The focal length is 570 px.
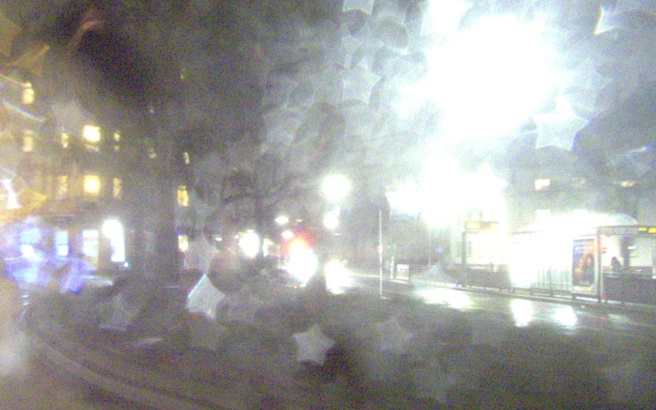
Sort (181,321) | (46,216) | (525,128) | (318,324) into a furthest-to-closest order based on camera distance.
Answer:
1. (525,128)
2. (46,216)
3. (181,321)
4. (318,324)

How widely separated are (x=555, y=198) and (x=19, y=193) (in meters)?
48.1

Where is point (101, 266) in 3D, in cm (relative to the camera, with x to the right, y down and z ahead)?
(-1663, 439, 3962)

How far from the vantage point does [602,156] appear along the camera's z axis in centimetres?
5724

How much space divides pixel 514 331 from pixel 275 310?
5341mm

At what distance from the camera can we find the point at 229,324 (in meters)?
8.43

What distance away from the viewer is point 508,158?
60.1 m

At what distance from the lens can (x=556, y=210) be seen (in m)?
57.8

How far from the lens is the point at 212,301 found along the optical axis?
10.9m

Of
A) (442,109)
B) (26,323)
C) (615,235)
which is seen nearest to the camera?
(442,109)

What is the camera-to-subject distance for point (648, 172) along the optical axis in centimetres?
5586

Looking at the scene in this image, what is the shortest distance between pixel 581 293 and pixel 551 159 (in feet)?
136

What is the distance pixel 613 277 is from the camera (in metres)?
19.1

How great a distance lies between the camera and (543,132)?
62593mm

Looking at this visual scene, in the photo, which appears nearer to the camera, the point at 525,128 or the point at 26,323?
the point at 26,323

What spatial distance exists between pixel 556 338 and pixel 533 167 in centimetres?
5606

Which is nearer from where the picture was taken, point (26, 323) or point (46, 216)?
point (26, 323)

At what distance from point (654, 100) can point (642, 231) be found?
4488 cm

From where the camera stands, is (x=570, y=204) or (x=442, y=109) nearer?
(x=442, y=109)

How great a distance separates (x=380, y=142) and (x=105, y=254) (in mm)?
36541

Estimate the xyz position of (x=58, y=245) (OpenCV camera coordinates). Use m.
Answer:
(-20.31, 2.92, 40.13)

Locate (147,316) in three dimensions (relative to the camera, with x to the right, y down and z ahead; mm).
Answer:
(-2857, 1714, 8568)

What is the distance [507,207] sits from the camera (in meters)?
58.6
